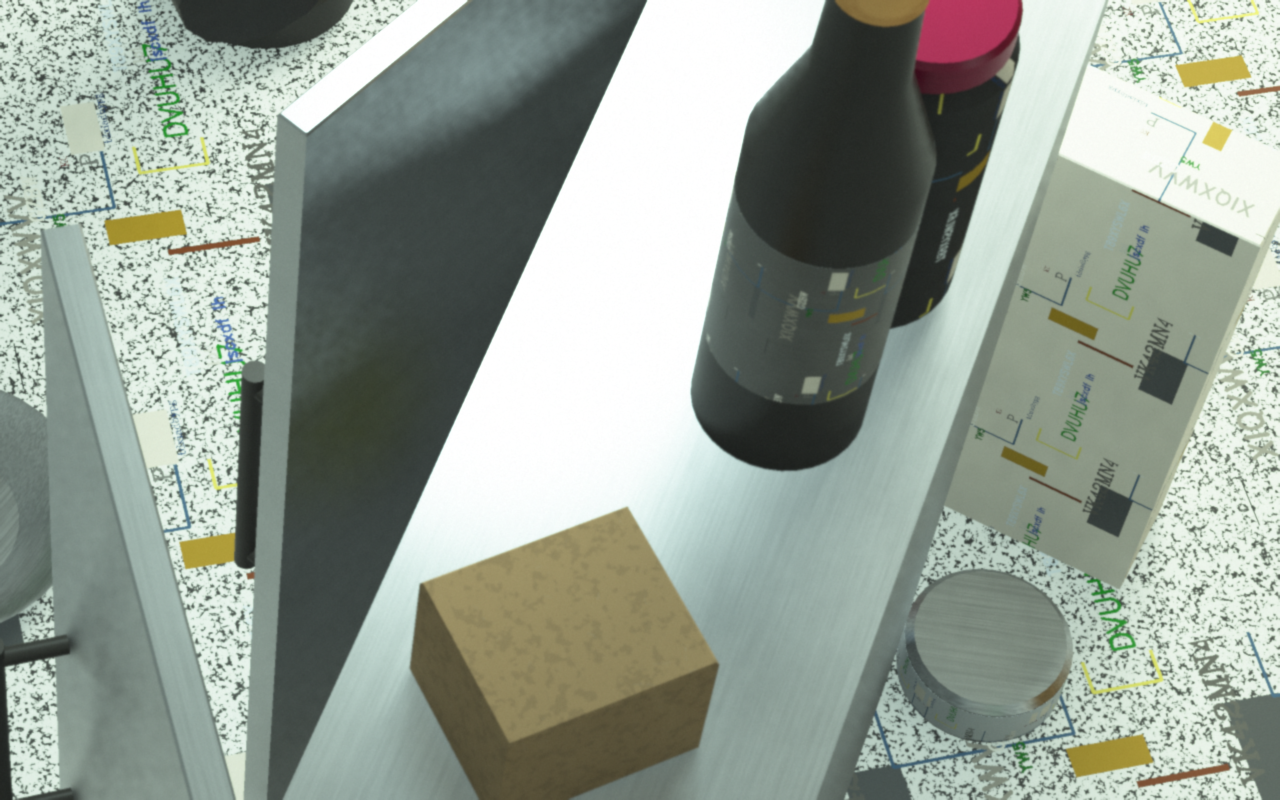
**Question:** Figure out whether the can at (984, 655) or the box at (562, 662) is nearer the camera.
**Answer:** box

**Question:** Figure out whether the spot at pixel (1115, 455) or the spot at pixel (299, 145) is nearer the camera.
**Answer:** spot at pixel (299, 145)

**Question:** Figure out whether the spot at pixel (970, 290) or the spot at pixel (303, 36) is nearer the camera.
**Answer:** spot at pixel (970, 290)

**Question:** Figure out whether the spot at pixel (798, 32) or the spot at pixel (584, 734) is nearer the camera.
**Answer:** spot at pixel (584, 734)

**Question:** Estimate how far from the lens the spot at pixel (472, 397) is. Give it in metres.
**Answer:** 1.3

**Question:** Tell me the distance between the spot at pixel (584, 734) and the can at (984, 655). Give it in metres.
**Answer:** 0.8

